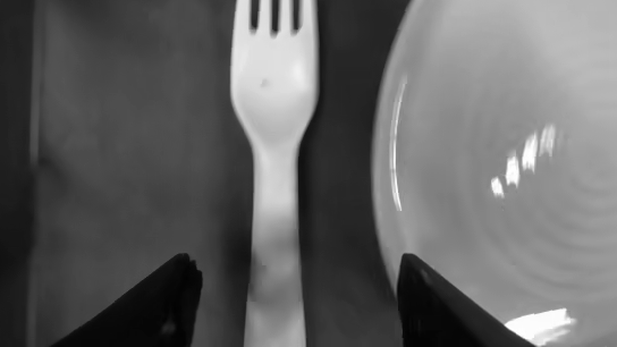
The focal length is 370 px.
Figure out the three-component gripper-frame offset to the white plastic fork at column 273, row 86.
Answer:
The white plastic fork at column 273, row 86 is 0.6 cm left, 4.0 cm up and 3.3 cm forward.
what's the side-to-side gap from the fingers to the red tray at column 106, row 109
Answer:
Roughly 5.5 cm left.
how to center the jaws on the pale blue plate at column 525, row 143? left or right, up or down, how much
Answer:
Approximately 8.1 cm right and 1.6 cm up.
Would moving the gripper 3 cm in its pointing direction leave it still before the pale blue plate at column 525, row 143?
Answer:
Yes.
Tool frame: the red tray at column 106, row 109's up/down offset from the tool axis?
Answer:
Estimate: 3.4 cm up.
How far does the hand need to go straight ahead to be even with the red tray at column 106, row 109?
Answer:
The red tray at column 106, row 109 is 2.9 cm ahead.
